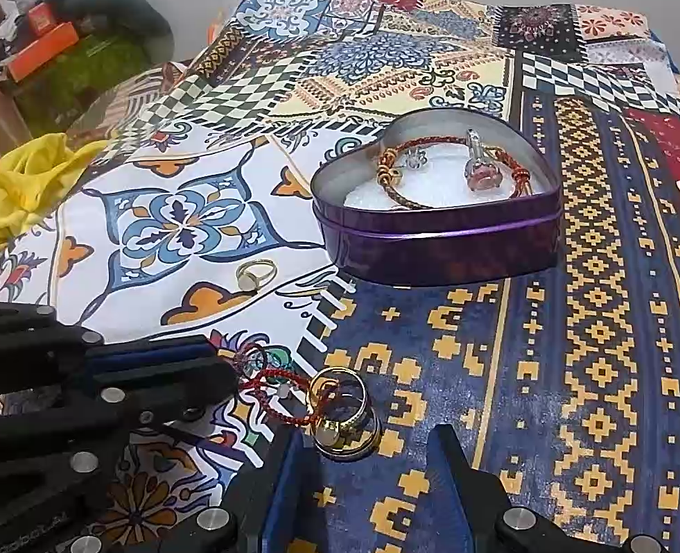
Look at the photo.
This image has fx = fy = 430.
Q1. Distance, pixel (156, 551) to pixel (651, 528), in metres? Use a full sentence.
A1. A string stretched from pixel (156, 551) to pixel (651, 528) would measure 0.124 metres.

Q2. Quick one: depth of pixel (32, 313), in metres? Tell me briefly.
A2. Pixel (32, 313) appears at a camera distance of 0.131 metres.

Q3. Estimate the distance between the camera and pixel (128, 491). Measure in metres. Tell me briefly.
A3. The camera sees pixel (128, 491) at a depth of 0.120 metres.

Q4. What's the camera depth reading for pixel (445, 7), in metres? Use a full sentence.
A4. The estimated depth of pixel (445, 7) from the camera is 0.650 metres.

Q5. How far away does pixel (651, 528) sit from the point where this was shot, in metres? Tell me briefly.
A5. The camera depth at pixel (651, 528) is 0.078 metres.

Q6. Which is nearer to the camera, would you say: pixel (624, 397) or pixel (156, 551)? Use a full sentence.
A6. Of pixel (624, 397) and pixel (156, 551), nearest the camera position is pixel (156, 551).

